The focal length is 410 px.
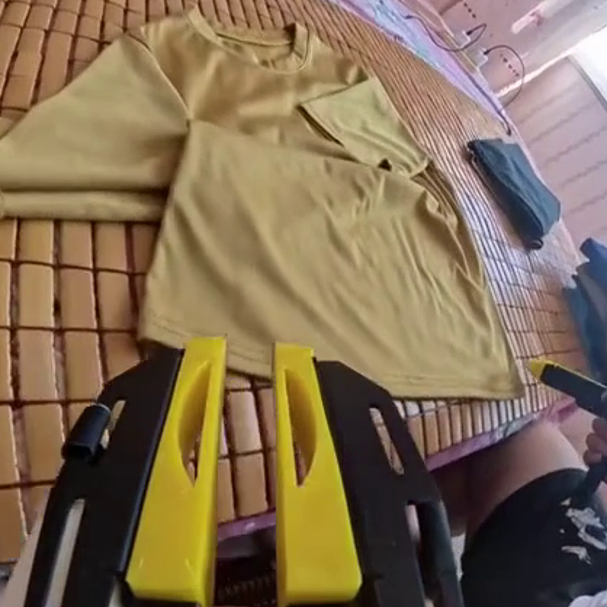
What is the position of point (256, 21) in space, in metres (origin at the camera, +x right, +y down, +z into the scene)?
(-0.052, -0.370, 0.467)

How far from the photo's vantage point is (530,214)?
696 mm

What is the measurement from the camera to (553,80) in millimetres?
1518

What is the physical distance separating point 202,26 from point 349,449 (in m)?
0.459

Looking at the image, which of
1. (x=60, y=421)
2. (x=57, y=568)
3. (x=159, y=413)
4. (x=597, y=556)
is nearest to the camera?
(x=57, y=568)

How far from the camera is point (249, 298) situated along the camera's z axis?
0.272 metres

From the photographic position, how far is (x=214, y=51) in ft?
1.229

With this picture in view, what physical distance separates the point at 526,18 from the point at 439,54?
1.007 m

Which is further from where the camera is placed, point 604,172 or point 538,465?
point 604,172

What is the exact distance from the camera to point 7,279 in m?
0.177

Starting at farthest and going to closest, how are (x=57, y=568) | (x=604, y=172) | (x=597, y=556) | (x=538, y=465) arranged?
(x=604, y=172), (x=538, y=465), (x=597, y=556), (x=57, y=568)

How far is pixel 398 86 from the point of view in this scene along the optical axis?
66.4cm

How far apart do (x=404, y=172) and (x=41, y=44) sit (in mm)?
415

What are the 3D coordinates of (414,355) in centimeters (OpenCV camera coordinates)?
(10.1, 4.5, 36.3)

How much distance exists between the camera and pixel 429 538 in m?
0.068

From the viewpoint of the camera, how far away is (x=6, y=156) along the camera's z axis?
0.611 ft

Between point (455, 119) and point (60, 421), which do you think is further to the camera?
point (455, 119)

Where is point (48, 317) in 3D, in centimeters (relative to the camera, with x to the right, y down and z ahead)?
(-13.1, 0.5, 18.5)

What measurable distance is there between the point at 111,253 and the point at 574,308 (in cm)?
90.3

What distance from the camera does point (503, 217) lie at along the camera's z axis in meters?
0.706

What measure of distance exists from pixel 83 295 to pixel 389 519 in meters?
0.196

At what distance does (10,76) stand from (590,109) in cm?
198.3
